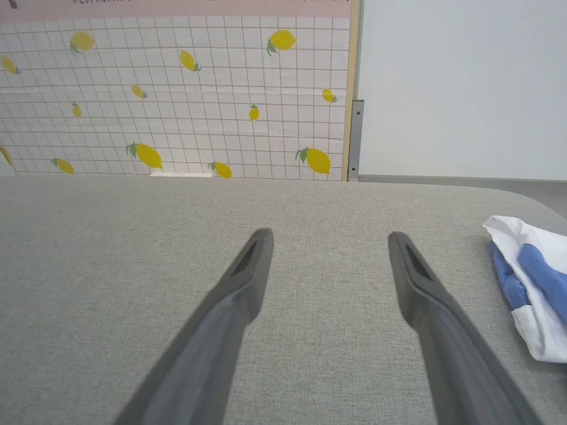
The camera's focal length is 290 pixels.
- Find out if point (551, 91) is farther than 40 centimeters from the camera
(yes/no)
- yes
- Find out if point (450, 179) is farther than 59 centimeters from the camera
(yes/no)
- yes
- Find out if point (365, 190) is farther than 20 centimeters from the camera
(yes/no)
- yes
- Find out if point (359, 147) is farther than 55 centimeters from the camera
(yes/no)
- yes
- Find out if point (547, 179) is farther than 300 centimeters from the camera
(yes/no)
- no
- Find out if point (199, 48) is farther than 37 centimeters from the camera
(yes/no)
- yes
